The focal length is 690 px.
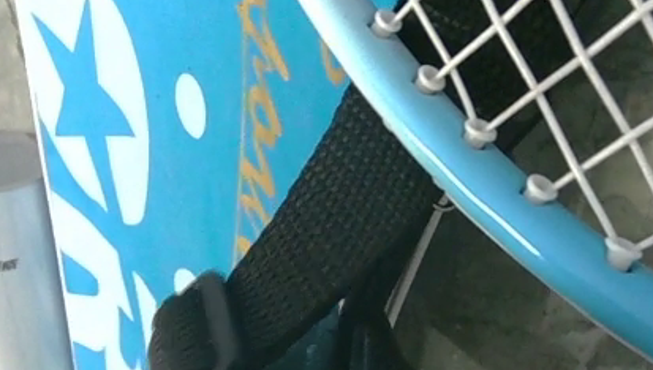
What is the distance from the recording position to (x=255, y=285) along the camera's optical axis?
11.5 centimetres

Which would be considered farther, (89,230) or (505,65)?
(89,230)

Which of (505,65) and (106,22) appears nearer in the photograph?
(505,65)

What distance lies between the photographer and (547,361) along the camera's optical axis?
0.407ft

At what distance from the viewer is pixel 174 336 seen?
0.12 metres

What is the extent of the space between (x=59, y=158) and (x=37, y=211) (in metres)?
0.06

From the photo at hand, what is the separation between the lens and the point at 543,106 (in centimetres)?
9.9

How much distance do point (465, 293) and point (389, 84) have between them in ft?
0.18

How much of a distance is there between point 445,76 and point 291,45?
0.220ft

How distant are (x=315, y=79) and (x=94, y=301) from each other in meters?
0.18

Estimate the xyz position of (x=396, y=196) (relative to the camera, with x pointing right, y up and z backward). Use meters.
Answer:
(0.011, -0.002, -0.103)

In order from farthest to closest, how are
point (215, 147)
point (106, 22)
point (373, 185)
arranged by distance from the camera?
point (106, 22) → point (215, 147) → point (373, 185)

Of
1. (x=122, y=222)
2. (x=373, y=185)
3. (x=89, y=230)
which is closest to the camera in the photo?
(x=373, y=185)

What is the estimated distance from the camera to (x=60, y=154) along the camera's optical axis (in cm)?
27.6

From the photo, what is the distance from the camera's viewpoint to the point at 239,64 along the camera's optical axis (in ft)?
0.59

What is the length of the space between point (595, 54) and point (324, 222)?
0.156ft

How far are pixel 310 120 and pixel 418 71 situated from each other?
0.206 feet

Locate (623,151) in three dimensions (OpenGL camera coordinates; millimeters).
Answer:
(45, 5, -102)

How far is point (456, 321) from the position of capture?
142mm

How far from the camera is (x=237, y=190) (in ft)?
0.64

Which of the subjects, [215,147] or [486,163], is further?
[215,147]

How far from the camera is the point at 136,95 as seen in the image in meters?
0.23

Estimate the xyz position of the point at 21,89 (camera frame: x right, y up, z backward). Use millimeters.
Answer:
(-163, 51, -384)
